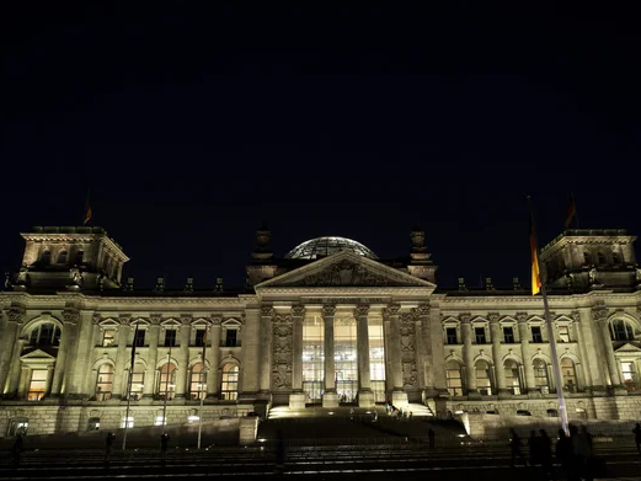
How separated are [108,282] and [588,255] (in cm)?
6706

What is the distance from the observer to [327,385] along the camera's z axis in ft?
202

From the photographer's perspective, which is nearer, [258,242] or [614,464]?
[614,464]

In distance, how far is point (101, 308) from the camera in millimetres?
69373

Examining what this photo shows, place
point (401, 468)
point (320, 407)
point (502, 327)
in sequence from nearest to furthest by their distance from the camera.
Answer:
point (401, 468) < point (320, 407) < point (502, 327)

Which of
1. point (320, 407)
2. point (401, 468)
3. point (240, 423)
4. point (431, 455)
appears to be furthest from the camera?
point (320, 407)

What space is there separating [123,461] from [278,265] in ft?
130

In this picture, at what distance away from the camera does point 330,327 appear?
64.0 meters

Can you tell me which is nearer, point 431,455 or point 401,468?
point 401,468

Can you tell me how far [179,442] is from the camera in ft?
148

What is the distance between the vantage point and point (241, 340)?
226 ft

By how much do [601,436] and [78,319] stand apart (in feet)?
194

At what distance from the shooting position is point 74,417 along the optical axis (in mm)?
63220

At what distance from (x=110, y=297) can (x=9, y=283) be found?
41.1ft

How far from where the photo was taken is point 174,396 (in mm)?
66291

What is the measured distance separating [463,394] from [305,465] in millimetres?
45165

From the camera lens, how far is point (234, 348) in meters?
68.7

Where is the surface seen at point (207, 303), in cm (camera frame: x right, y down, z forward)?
(-1480, 824, 6997)

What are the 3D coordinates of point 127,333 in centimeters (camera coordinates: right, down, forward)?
(-2481, 1204, 6907)

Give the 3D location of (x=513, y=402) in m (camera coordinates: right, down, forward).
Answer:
(24.37, 20.49, 66.37)

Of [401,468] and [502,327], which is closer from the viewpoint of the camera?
[401,468]

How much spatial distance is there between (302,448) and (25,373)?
4338 cm

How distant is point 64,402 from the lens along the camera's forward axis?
6313cm
